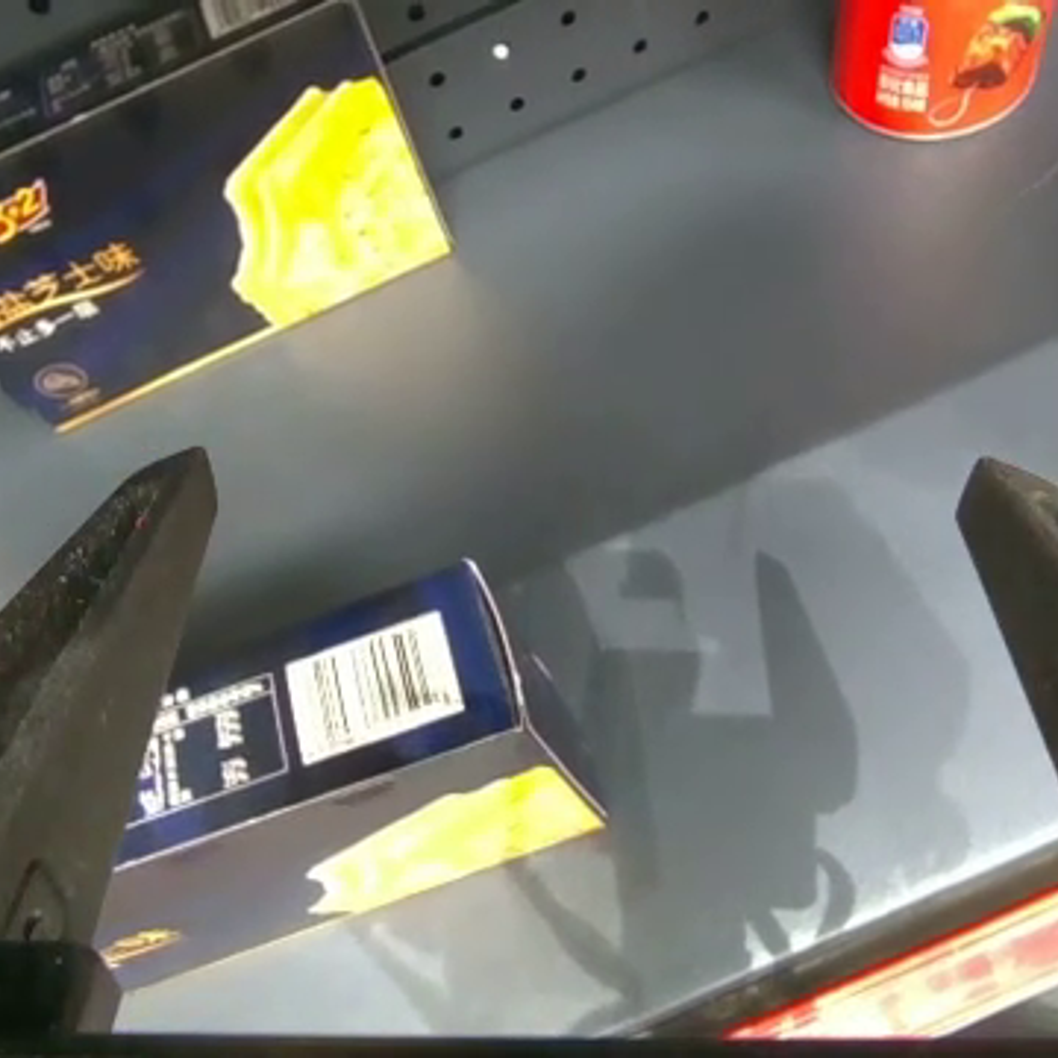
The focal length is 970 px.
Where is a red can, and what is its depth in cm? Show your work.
Position in the image: (938, 57)
Edges: (836, 70), (1035, 70)
Apparent size = 1035 - 836 = 199 px
Real size ≈ 6.1 cm
Distance = focal length * real size / apparent size = 970 * 6.1 / 199 = 29.7 cm
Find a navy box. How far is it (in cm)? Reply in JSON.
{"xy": [154, 192], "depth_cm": 28.3}
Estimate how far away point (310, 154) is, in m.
0.291
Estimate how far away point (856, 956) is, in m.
0.229
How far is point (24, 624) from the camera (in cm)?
8.9
